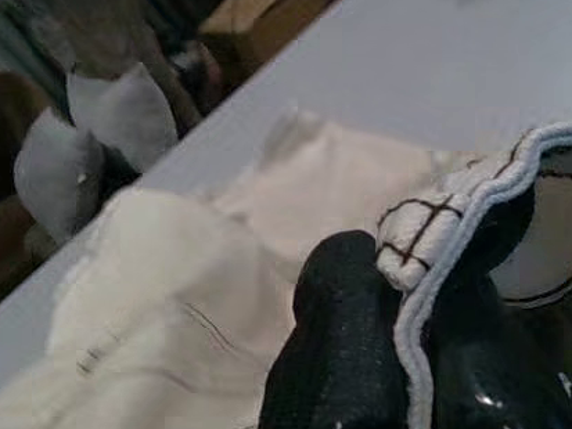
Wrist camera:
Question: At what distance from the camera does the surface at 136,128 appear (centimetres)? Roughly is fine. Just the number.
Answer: 113

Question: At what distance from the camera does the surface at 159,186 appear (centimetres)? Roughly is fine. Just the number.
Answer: 54

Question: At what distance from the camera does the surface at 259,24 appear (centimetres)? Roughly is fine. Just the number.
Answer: 120

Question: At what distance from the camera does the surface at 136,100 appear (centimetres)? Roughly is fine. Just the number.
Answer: 112

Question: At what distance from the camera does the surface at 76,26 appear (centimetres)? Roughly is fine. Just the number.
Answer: 126

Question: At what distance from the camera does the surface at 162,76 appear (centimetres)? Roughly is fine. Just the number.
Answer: 115

